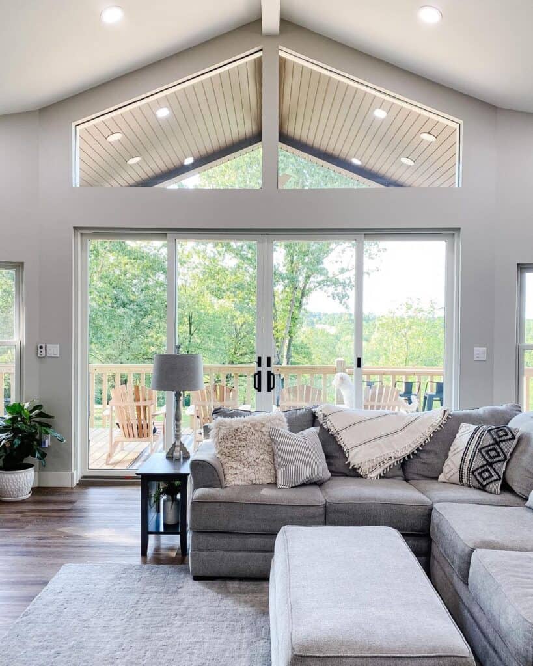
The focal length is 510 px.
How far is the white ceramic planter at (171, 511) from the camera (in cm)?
309.8
